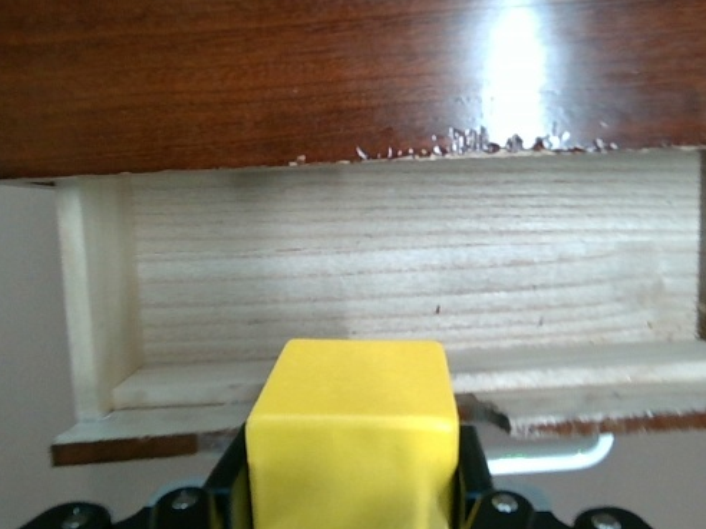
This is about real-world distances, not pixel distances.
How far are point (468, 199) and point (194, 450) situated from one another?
6.72 inches

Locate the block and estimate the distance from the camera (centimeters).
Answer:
(353, 458), 13.2 centimeters

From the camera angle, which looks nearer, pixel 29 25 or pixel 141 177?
pixel 29 25

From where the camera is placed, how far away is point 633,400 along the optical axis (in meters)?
0.231

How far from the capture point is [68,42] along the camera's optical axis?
19.4 centimetres

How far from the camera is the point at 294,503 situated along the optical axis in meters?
0.135

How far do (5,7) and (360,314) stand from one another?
7.45 inches

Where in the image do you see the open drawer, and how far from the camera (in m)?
(412,287), 0.284 m

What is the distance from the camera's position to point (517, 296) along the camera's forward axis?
28.4 centimetres

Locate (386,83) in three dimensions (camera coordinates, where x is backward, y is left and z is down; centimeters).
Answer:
(-19.3, -1.2, -6.3)

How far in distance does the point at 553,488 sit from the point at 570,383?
0.698 feet

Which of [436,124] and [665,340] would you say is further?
[665,340]

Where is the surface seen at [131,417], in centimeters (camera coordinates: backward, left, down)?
(-24.8, 9.5, 6.6)

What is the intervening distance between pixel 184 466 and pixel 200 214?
223mm

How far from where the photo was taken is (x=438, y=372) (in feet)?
0.513

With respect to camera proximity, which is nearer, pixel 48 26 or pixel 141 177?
pixel 48 26

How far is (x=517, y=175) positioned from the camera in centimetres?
27.7

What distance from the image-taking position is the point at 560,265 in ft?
0.925

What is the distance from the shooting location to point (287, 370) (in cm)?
16.0
